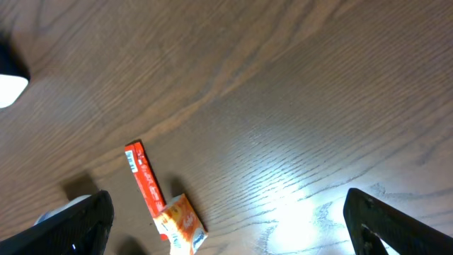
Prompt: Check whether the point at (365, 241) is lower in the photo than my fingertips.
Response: yes

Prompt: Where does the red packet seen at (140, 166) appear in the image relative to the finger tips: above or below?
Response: above

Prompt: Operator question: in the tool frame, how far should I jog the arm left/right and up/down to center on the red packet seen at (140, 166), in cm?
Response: 12.5 to the left, 12.3 down

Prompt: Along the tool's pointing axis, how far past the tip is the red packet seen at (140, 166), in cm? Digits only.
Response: 21.0

